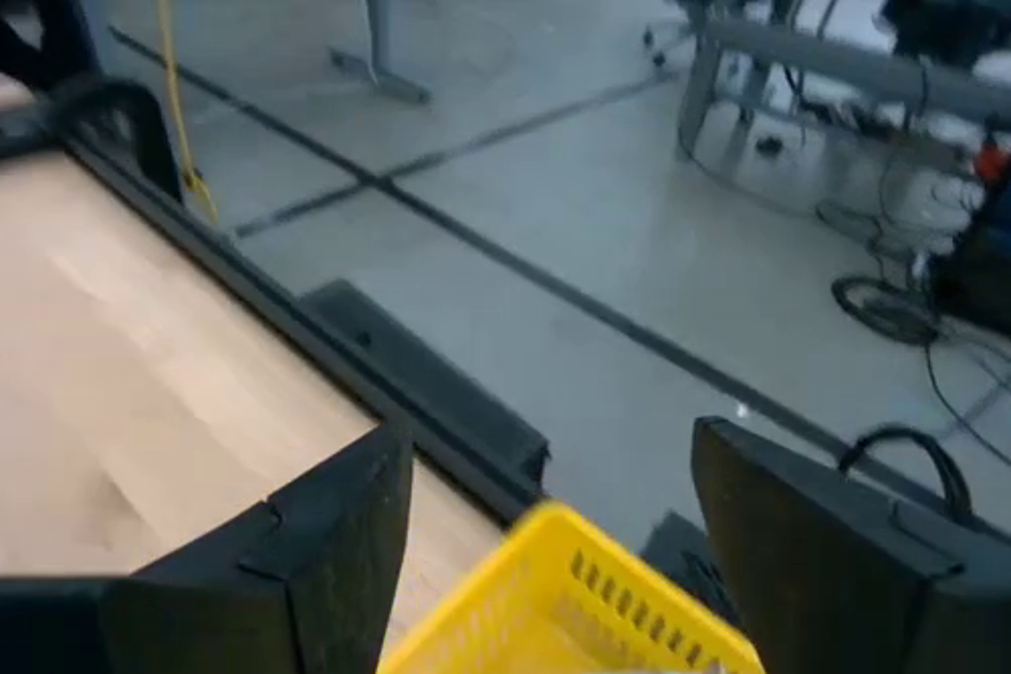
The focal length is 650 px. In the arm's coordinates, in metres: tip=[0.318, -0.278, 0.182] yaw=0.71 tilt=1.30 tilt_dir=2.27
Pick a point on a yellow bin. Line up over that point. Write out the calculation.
Yellow bin: pixel (608, 602)
Going straight down, the gripper lands: below the picture
Error right in the picture: about 0.042 m
Error up in the picture: about 0.055 m
Picture right, in the arm's axes = (cos(yaw), sin(yaw)) = (cos(0.71), sin(0.71)) = (0.758, 0.652)
Picture up, in the arm's axes = (-sin(yaw), cos(yaw)) = (-0.652, 0.758)
Move = error right * picture right + error up * picture up = 0.042 * (0.758, 0.652) + 0.055 * (-0.652, 0.758) = (-0.004, 0.069) m
New position = tip + move = (0.318, -0.278) + (-0.004, 0.069) = (0.314, -0.209) m
Distance to move = sqrt((-0.004)^2 + 0.069^2) = 0.069 m
Lined up before moving (within 0.02 m)? 0.069 >= 0.02, so no
